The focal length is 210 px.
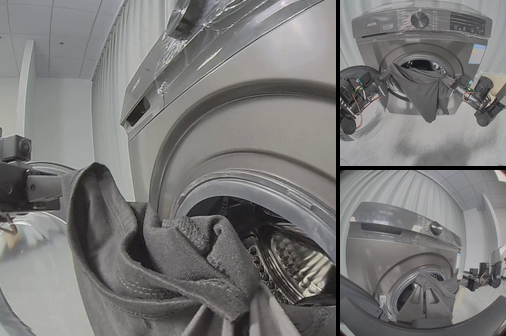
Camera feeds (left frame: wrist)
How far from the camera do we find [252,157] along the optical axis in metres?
0.16

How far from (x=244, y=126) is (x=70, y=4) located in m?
3.48

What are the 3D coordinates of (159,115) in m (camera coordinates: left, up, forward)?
(0.013, 0.072, 0.294)

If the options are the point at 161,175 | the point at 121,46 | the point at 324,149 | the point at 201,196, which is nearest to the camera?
the point at 324,149

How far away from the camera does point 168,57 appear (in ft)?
0.81

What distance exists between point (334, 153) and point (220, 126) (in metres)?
0.11

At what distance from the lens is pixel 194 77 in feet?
0.68

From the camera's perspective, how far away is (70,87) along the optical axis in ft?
13.86

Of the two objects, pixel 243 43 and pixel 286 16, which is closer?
pixel 286 16

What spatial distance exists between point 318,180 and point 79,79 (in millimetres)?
5000

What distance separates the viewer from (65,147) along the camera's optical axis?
13.199 ft

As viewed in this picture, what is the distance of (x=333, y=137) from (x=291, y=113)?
0.03 metres

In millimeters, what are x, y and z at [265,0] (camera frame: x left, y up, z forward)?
(-60, 121, 113)

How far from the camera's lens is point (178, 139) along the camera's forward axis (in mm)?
267

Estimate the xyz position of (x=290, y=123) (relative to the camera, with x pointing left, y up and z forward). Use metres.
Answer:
(-0.080, 0.031, 0.123)

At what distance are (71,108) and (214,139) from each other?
4585 millimetres

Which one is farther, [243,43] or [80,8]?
[80,8]

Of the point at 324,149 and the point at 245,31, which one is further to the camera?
the point at 245,31

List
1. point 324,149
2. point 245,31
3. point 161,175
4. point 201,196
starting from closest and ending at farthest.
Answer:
1. point 324,149
2. point 245,31
3. point 201,196
4. point 161,175

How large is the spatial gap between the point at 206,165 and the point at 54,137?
440.6cm

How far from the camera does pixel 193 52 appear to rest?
19.9cm

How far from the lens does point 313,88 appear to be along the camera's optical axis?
9.9cm

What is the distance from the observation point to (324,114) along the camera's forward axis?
0.321 feet
